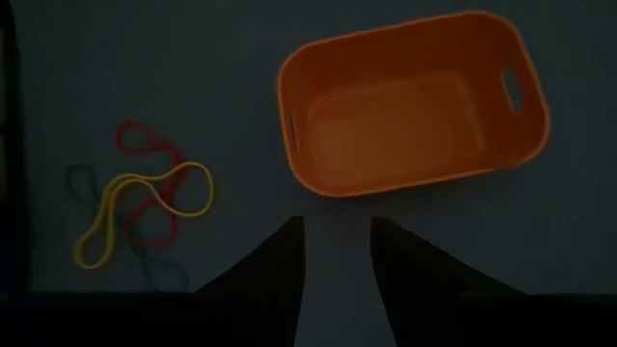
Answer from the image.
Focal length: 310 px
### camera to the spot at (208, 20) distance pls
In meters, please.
~0.293 meters

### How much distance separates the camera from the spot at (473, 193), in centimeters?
~23.4 centimeters

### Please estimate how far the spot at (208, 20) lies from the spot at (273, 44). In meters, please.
~0.070 meters

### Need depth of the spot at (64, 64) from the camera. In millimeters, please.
~299 millimeters

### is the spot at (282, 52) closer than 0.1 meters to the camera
no

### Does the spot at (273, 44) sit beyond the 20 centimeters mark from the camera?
yes

